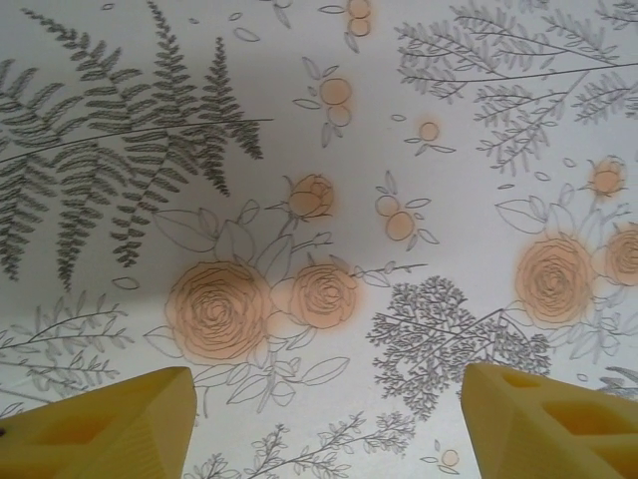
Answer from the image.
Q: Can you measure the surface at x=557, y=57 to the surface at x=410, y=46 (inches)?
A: 2.8 inches
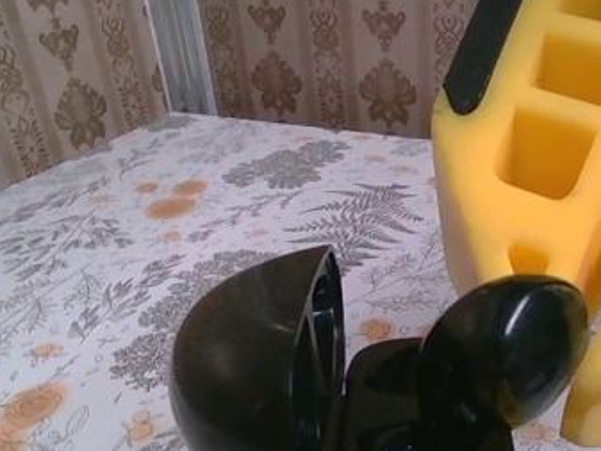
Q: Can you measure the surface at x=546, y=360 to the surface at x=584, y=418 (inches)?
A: 0.6 inches
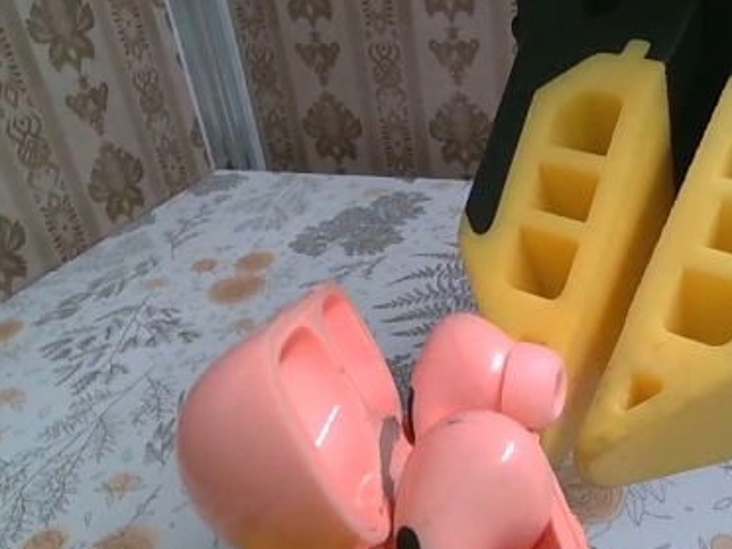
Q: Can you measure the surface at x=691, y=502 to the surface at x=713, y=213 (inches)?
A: 9.6 inches
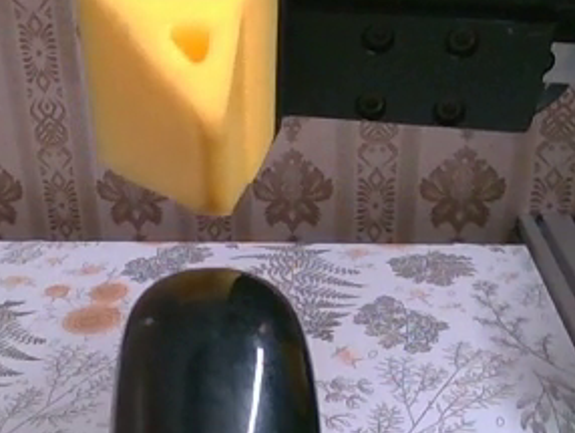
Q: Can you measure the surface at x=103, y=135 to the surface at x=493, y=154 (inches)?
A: 22.9 inches
